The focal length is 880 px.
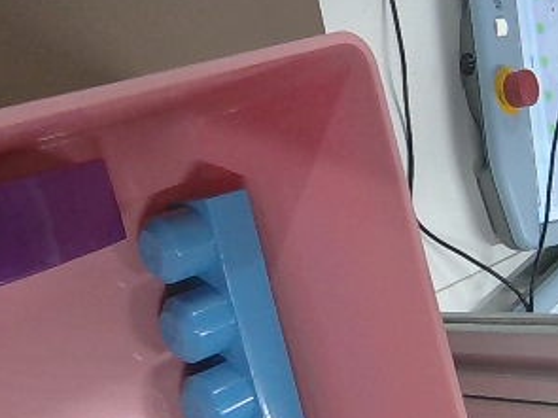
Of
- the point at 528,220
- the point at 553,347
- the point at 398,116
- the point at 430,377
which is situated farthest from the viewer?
the point at 528,220

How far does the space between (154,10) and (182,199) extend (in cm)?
7.9

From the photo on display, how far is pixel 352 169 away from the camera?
0.320m

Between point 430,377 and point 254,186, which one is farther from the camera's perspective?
point 254,186

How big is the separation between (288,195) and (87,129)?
8.1 centimetres

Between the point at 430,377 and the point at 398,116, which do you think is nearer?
the point at 430,377

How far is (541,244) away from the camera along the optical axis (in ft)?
2.234

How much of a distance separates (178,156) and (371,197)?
0.091 metres

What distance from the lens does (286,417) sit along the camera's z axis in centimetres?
35.4

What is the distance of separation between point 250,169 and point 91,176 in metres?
0.070

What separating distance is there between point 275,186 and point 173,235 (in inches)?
1.77

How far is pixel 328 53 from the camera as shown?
11.76 inches

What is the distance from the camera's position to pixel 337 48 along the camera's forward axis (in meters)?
0.297

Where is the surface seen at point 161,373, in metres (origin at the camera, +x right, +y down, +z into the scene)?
(-0.046, 0.065, 0.354)

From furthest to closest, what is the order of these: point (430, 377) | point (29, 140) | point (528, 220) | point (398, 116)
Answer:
point (528, 220) > point (398, 116) > point (430, 377) > point (29, 140)

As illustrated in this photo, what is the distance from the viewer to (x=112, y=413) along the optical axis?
0.338 metres

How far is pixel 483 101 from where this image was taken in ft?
2.155

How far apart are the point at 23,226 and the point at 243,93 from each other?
0.324 feet

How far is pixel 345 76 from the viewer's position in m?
0.309

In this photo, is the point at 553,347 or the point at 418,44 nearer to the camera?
the point at 553,347

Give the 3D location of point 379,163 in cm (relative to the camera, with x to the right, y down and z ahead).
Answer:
(3.6, -1.6, 31.2)

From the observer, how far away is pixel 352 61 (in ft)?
0.998

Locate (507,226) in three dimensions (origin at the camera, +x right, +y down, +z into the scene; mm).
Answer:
(178, 13, 675)
